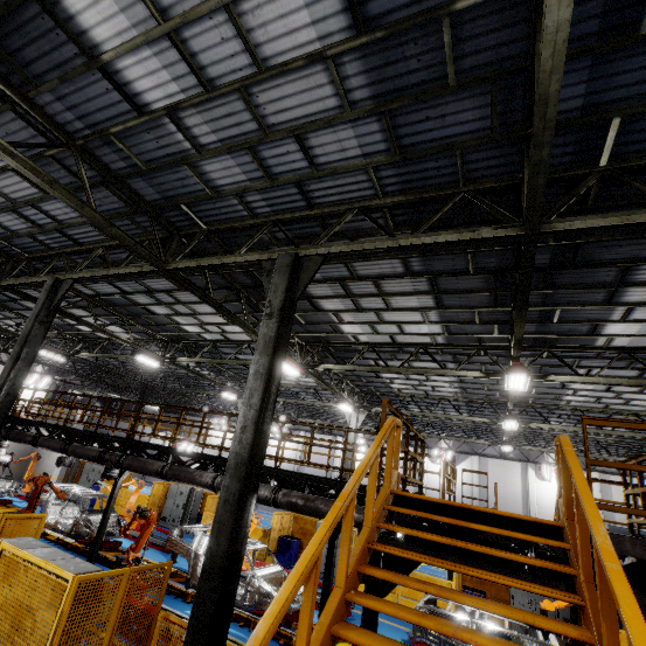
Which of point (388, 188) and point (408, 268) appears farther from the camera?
point (408, 268)

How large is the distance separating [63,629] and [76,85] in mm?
8111

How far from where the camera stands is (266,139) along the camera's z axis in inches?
241

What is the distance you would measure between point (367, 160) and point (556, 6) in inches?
134

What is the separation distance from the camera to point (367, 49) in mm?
4686

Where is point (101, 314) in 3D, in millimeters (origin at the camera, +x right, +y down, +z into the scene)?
(-10309, -397, 16836)

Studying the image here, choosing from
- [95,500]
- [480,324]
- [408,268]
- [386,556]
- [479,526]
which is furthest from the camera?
[95,500]

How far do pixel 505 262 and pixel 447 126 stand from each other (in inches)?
154

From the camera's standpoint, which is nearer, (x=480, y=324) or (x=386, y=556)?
(x=386, y=556)

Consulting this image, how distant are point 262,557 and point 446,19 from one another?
1957cm

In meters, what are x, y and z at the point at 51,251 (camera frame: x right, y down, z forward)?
(-8.53, -2.25, 11.32)

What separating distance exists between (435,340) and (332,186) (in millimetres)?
7762

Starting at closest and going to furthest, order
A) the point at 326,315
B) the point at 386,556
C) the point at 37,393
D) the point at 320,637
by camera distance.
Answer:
the point at 320,637, the point at 386,556, the point at 326,315, the point at 37,393

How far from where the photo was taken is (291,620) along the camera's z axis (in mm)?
10456

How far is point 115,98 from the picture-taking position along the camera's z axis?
5.87m

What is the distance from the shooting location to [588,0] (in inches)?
156

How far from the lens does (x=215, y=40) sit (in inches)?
190

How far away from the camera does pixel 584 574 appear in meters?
3.65

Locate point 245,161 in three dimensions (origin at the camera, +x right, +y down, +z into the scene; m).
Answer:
(-1.42, -2.96, 6.73)

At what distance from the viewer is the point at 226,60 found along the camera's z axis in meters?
5.04

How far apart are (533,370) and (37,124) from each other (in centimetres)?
1620

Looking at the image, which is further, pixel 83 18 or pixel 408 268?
pixel 408 268

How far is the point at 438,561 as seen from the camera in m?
4.04
